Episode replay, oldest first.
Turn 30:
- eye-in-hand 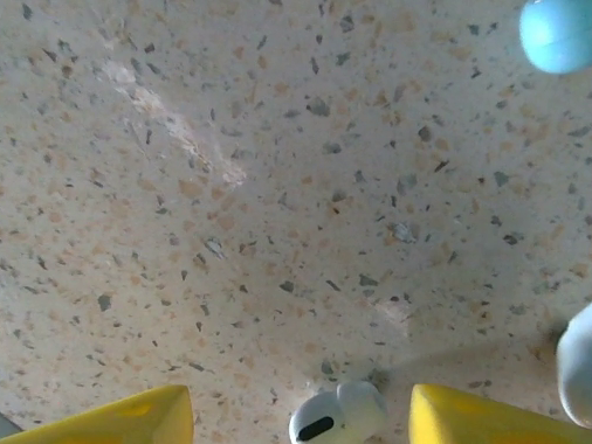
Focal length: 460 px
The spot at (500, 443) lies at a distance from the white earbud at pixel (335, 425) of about 4.1 centimetres.
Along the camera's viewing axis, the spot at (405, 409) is 10.8 centimetres out.
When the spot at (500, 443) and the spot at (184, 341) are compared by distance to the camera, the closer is the spot at (500, 443).
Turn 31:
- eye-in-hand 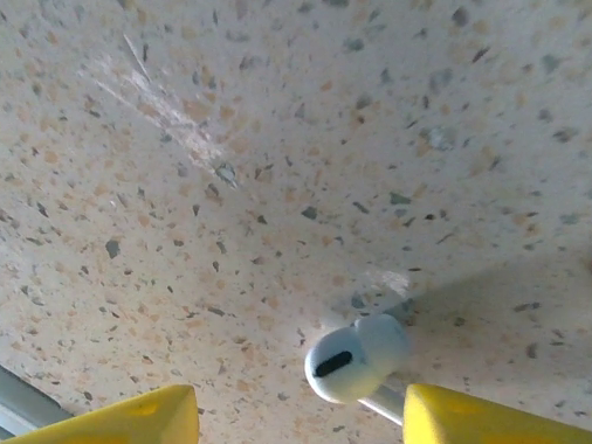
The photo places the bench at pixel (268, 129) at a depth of 8.9 centimetres.
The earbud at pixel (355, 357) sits 9.5 centimetres from the camera.
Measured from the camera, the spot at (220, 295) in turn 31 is 10.7 centimetres away.
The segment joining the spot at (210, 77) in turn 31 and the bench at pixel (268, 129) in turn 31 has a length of 1.4 centimetres.
